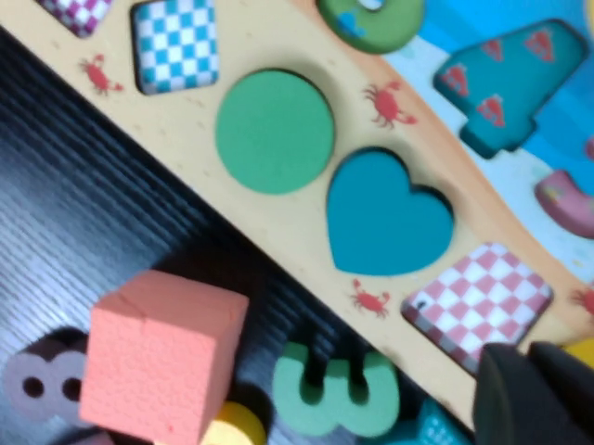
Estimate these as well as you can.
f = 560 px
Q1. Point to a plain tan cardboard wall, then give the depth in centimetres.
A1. Plain tan cardboard wall not visible

